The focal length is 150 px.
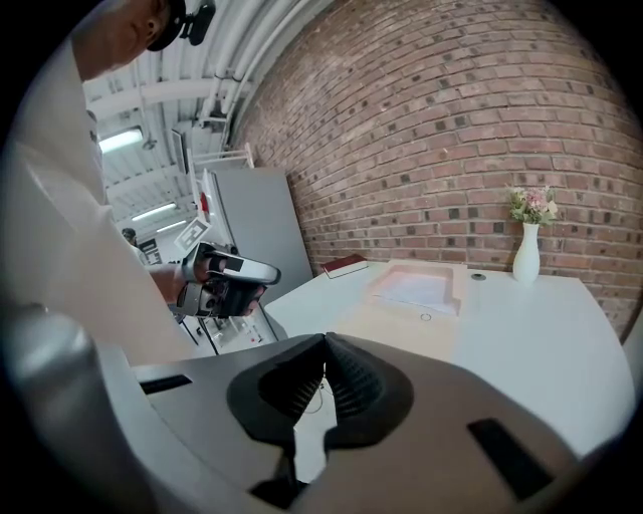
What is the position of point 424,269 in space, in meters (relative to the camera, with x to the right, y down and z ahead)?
(0.422, 0.049, 0.574)

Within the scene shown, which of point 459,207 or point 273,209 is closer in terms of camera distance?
point 459,207

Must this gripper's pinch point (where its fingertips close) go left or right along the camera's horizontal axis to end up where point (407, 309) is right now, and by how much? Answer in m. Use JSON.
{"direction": "right", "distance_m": 0.274}

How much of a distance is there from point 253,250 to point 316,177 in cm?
68.2

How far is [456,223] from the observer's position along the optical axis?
0.529 m

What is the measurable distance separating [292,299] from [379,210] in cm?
64.8

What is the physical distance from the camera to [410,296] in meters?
0.497

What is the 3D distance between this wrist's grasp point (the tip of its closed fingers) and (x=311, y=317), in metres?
0.474

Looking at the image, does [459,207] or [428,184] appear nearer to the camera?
[459,207]

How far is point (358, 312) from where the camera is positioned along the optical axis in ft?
1.646

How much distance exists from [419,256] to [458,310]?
1.371 ft

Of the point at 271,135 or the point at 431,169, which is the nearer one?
the point at 431,169

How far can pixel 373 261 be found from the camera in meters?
0.927

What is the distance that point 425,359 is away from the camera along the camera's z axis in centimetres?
6.4

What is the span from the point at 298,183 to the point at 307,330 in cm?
110.2

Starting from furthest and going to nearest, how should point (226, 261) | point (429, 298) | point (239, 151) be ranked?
point (239, 151) > point (429, 298) > point (226, 261)

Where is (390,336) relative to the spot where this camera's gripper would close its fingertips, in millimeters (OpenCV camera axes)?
(185, 160, 260)

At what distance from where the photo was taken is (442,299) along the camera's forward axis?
1.384 ft

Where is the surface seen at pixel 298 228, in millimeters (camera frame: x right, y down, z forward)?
(-213, -249, 1266)

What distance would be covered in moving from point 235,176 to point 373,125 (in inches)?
35.39

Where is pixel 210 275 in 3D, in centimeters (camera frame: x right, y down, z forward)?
(-17.8, 2.8, 20.6)

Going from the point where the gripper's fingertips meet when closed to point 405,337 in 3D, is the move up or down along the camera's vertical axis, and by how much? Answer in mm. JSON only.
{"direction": "down", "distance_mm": 157}

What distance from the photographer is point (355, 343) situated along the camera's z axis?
0.091 metres

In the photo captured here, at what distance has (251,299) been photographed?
24.3 cm

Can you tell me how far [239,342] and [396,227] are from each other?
201.2cm

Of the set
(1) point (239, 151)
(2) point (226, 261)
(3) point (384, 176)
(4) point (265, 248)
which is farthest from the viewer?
(1) point (239, 151)

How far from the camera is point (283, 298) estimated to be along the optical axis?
0.743m
